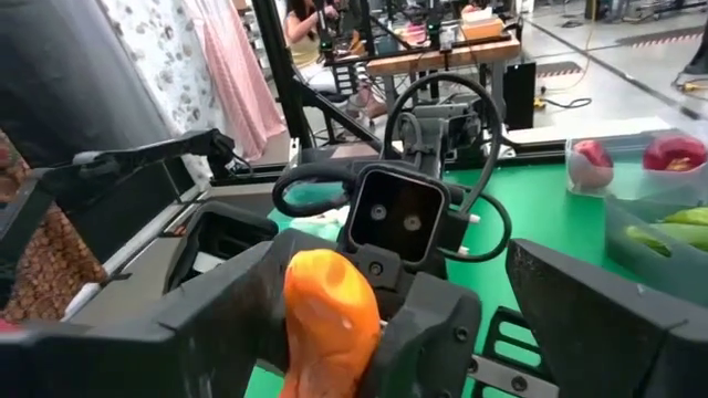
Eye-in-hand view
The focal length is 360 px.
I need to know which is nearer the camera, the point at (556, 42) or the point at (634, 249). point at (634, 249)
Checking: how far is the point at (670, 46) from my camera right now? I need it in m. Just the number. 4.08
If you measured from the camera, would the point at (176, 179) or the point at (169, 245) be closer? point at (169, 245)
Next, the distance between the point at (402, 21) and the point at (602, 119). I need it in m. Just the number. 1.78
